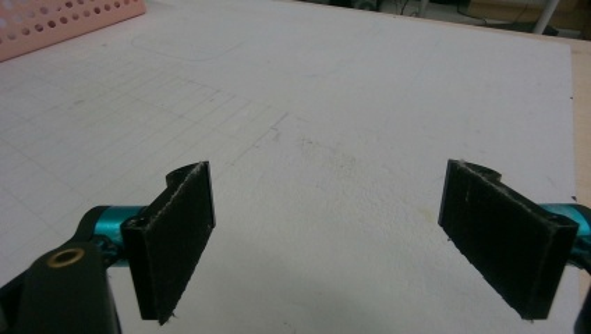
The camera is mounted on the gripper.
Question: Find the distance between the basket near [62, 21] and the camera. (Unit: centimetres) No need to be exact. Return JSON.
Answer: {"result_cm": 39}

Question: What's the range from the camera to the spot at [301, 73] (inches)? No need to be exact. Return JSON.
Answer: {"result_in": 12}

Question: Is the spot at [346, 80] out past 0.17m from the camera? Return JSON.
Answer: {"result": true}

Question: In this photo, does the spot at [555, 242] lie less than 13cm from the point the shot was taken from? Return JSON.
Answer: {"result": true}

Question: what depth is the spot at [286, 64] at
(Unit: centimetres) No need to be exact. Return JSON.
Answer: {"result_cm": 31}

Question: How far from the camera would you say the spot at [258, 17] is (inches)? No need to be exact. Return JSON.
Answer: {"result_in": 17}

